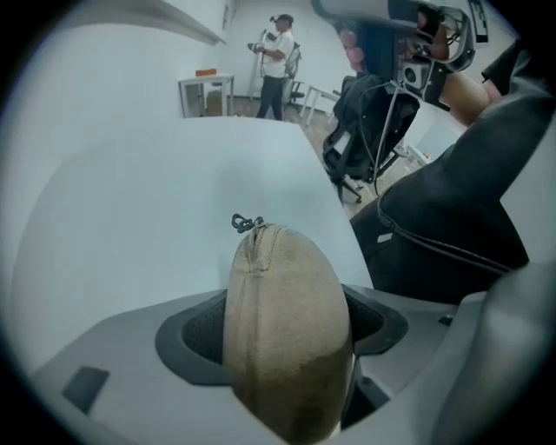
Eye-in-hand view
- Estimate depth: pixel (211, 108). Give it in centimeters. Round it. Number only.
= 188
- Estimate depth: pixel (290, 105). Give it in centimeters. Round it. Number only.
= 237
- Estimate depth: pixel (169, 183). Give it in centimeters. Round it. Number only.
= 17
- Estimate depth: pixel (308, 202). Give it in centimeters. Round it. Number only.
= 21
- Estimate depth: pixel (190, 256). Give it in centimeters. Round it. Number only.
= 13
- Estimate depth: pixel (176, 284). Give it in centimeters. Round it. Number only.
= 11
